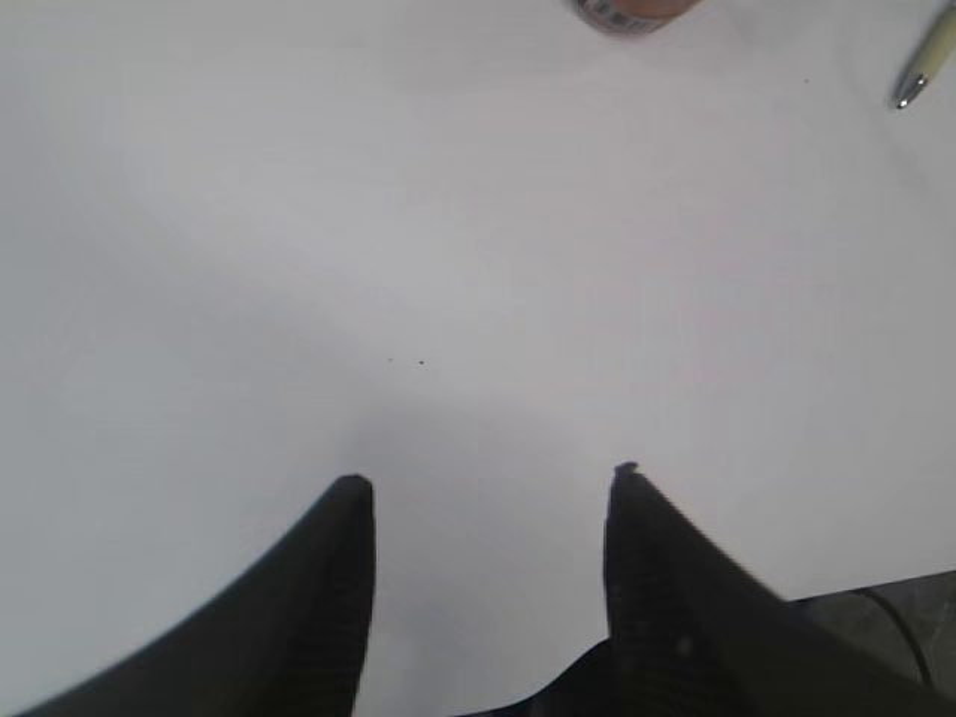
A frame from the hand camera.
How much should the hand move in the plane at right angles to the fingers to point right at the pen at (x=941, y=41)? No need to be exact.
=> Right by 206 mm and up by 76 mm
With 500 mm more along my pointing direction, would I still be short of the pen at (x=941, y=41)?
=> No
